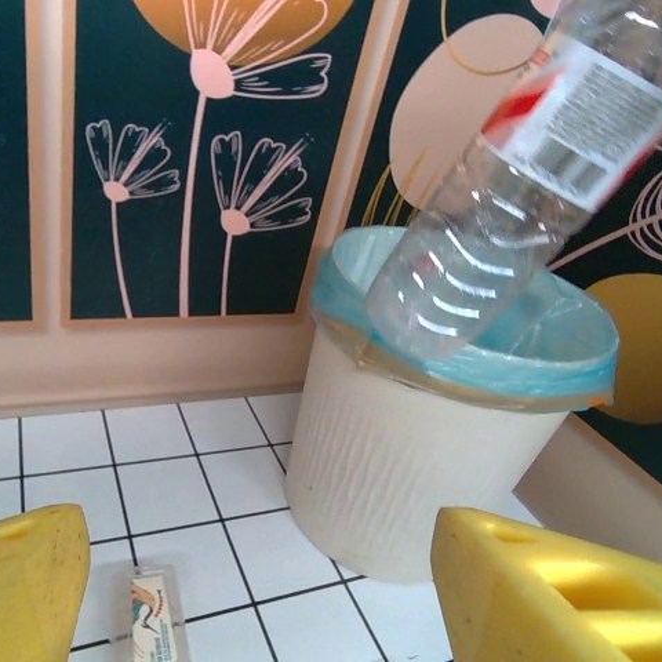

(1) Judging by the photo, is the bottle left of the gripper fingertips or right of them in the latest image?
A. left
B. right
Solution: B
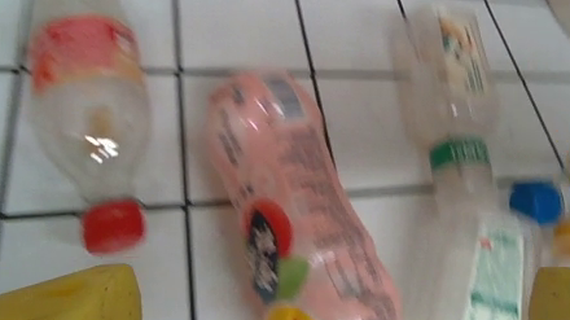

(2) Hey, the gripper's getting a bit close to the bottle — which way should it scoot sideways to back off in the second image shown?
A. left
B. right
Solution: B
